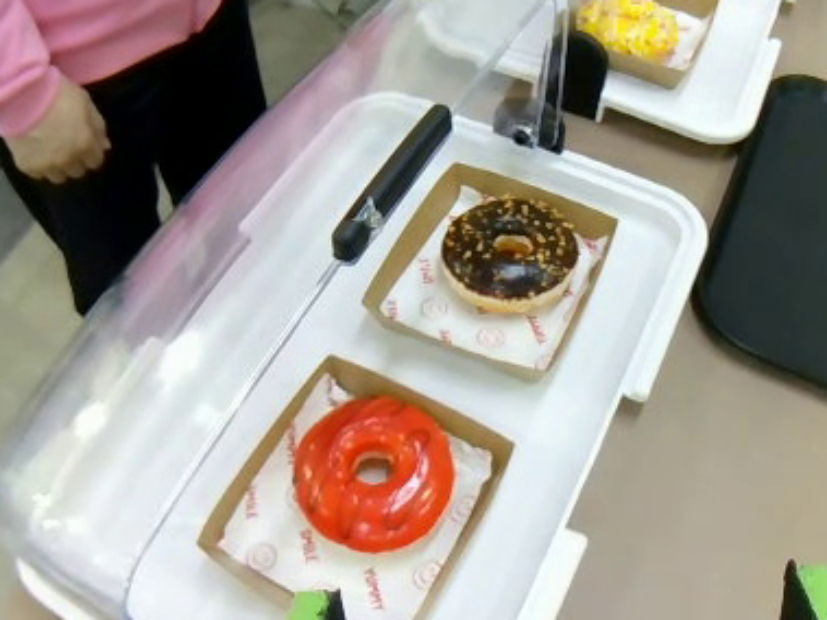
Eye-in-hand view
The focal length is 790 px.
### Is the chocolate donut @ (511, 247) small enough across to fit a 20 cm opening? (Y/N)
Y

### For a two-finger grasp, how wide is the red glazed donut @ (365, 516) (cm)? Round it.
In reality, the red glazed donut @ (365, 516) is 9 cm wide.

